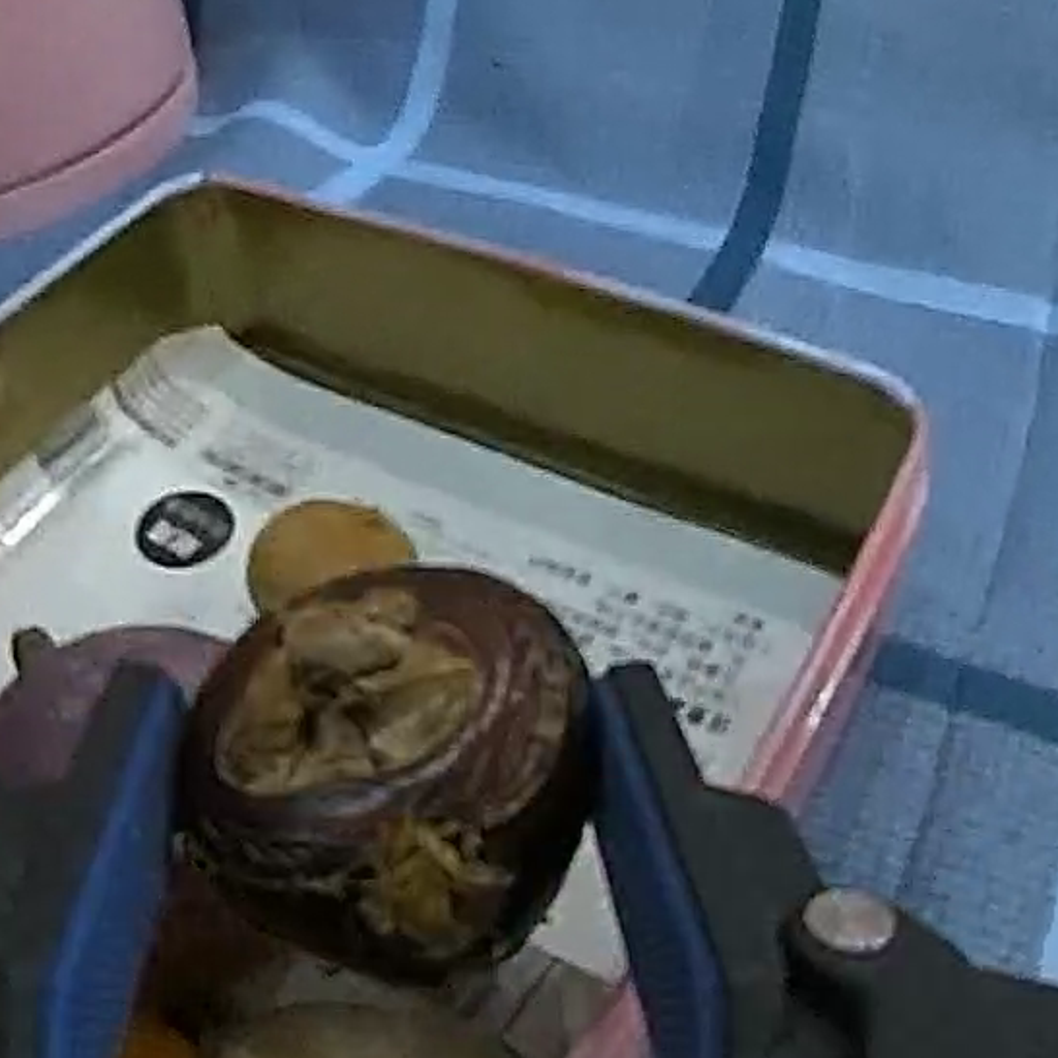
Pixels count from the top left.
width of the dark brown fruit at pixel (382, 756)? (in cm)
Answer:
The dark brown fruit at pixel (382, 756): about 3.8 cm.
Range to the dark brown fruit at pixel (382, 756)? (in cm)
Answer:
That's 10.2 cm.
